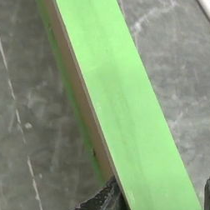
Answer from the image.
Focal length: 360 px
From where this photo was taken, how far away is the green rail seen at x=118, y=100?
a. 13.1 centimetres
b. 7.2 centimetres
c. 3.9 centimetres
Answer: a.
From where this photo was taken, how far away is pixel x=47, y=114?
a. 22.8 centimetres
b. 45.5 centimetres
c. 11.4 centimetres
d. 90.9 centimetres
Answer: b.
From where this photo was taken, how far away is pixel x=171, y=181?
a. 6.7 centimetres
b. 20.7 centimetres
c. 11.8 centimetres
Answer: c.
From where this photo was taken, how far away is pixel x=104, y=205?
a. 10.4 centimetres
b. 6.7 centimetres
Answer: a.
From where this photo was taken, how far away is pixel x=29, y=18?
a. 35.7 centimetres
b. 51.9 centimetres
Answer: b.
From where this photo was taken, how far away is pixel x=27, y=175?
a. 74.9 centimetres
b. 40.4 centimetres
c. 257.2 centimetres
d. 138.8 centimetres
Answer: b.
